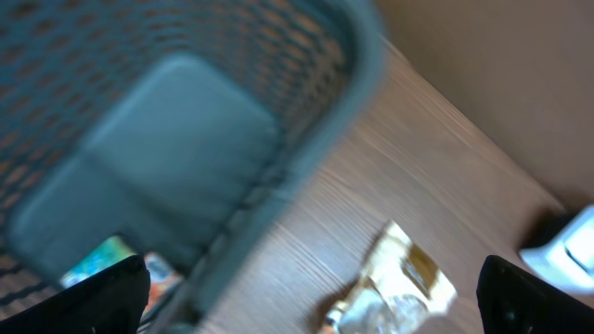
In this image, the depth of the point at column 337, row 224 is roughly 48 centimetres.
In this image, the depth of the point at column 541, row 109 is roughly 47 centimetres.
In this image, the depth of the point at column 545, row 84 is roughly 44 centimetres.
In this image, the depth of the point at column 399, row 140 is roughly 53 centimetres.
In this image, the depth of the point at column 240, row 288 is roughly 44 centimetres.
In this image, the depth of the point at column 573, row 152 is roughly 48 centimetres.
